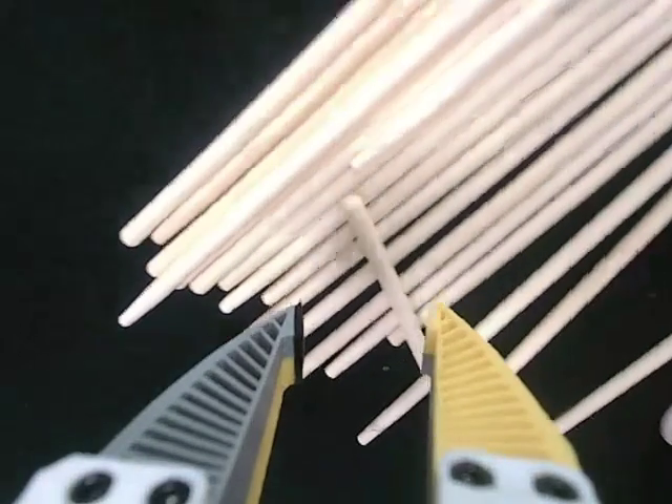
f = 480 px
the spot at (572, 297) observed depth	15.6 centimetres
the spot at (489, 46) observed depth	11.6 centimetres
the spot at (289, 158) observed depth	13.2 centimetres
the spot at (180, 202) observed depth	13.8 centimetres
